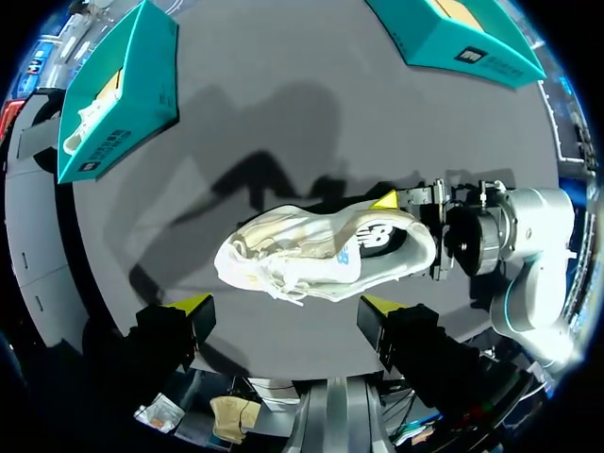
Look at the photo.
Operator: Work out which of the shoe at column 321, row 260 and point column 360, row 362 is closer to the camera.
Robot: the shoe at column 321, row 260
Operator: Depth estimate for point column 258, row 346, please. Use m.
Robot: 0.367 metres
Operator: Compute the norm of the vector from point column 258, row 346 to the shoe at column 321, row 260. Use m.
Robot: 0.306 metres
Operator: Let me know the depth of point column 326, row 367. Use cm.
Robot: 36.0 centimetres
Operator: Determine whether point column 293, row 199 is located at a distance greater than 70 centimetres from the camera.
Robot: no
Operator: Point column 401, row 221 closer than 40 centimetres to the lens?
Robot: yes
